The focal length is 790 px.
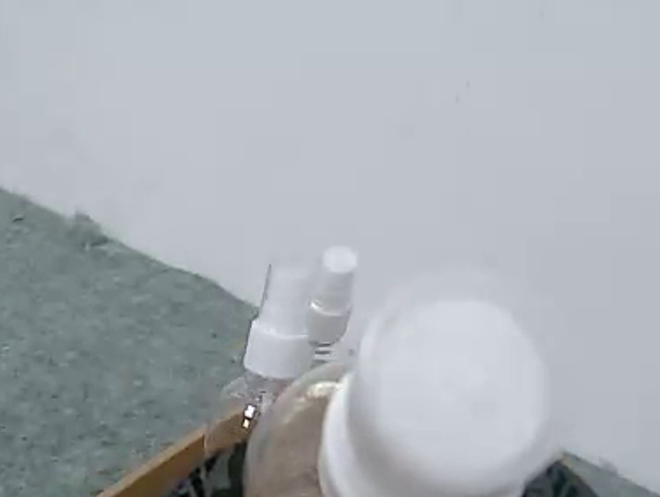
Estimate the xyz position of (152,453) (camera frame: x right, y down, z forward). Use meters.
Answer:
(-0.088, 0.102, 0.398)

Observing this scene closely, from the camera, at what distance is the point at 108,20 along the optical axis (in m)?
0.585

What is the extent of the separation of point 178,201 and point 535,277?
268 mm

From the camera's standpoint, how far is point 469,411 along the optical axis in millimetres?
80

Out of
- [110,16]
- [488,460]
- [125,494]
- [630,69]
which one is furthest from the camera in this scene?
[110,16]

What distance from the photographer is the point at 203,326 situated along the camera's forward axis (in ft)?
1.721

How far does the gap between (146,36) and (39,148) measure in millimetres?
140

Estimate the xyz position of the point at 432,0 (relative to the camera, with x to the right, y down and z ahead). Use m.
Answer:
(0.060, -0.145, 0.475)

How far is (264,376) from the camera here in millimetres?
301

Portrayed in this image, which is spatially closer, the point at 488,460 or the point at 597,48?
the point at 488,460

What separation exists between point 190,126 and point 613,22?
0.293m

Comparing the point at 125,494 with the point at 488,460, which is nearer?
the point at 488,460

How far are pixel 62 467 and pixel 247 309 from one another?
0.669 feet

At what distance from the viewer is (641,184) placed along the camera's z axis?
44.1cm

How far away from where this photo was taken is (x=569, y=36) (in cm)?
44.1

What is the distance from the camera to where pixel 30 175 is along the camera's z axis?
2.159ft

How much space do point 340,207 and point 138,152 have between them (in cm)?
16.6

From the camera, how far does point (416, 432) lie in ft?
0.262

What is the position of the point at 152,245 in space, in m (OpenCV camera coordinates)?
(-0.134, -0.001, 0.619)

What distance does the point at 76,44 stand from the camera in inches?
23.78

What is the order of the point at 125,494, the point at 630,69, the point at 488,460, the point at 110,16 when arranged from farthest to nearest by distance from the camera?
the point at 110,16
the point at 630,69
the point at 125,494
the point at 488,460

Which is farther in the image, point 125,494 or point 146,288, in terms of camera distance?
point 146,288

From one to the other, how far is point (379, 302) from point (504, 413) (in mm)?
463
